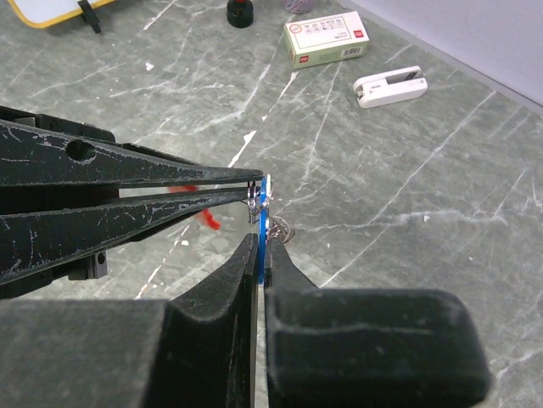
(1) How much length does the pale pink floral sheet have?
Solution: No pale pink floral sheet in view, so I can't say.
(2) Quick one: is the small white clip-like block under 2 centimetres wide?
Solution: No
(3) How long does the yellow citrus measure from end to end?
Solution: I don't see any yellow citrus in this image.
